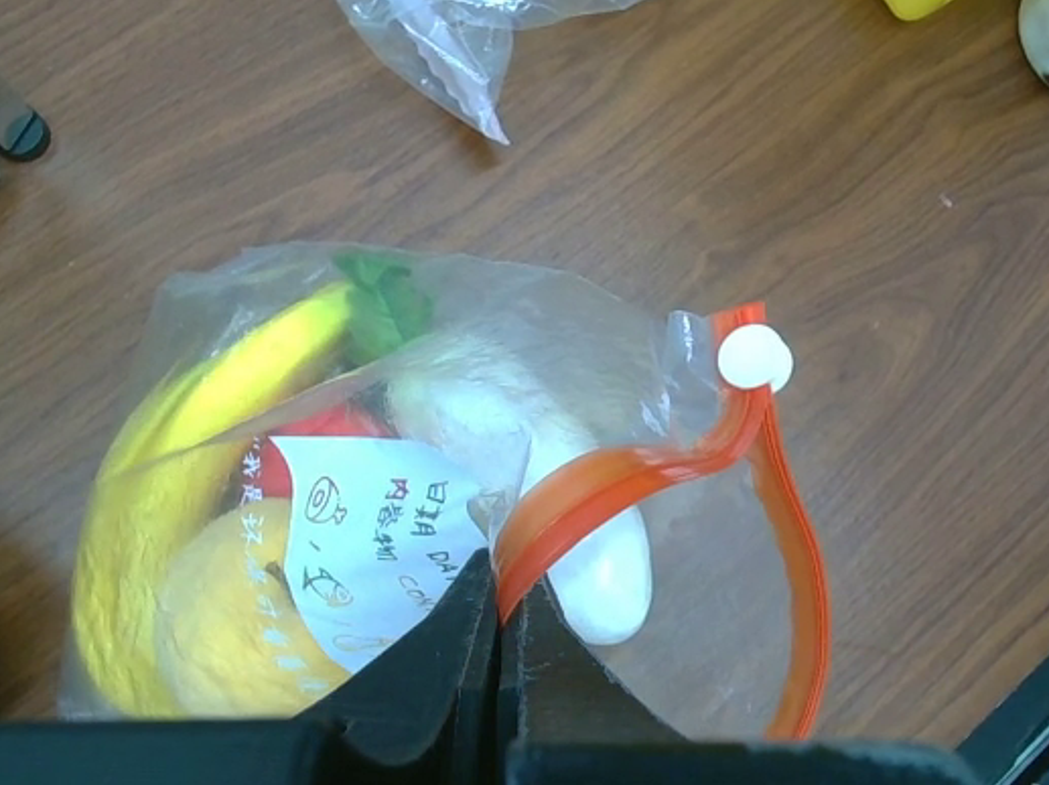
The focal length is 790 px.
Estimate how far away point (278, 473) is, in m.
0.229
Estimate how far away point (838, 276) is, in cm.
38.4
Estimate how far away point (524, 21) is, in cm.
32.8
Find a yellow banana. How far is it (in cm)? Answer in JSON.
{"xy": [149, 504], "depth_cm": 24.7}
